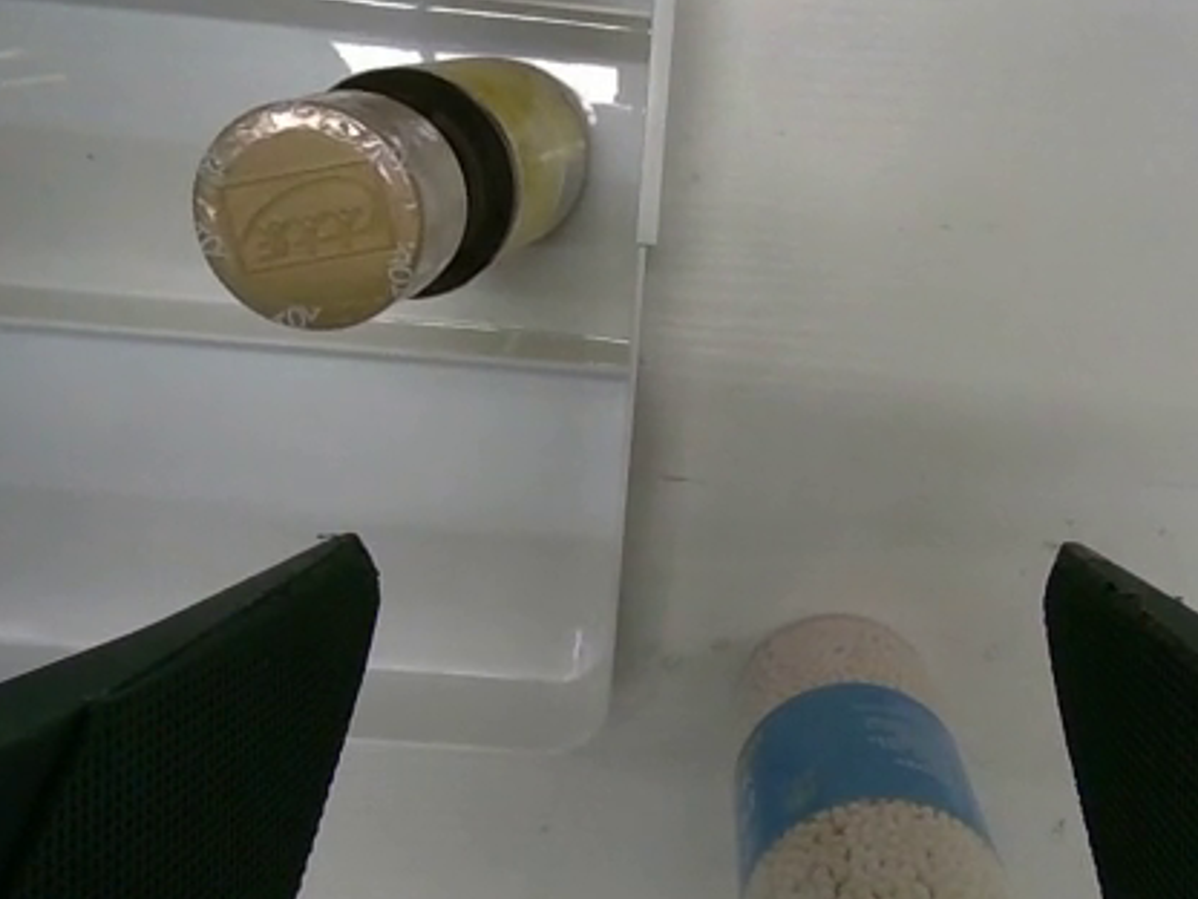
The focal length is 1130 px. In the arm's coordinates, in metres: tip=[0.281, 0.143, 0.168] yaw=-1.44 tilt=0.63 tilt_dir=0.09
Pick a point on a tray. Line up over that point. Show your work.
Tray: pixel (79, 439)
Where the gripper would land: (713, 351)
Gap right in the image: about -0.167 m
Gap up in the image: about -0.023 m
Image right, in the arm's axes = (cos(yaw), sin(yaw)) = (cos(-1.44), sin(-1.44)) = (0.130, -0.991)
Image up, in the arm's axes = (-sin(yaw), cos(yaw)) = (0.991, 0.130)
Move = gap right * image right + gap up * image up = -0.167 * (0.130, -0.991) + (-0.023) * (0.991, 0.130) = (-0.045, 0.163) m
Goal = tip + move = (0.281, 0.143) + (-0.045, 0.163) = (0.236, 0.306) m
Distance to move = sqrt((-0.045)^2 + 0.163^2) = 0.169 m
Lined up already (within 0.02 m)? 0.169 >= 0.02, so no
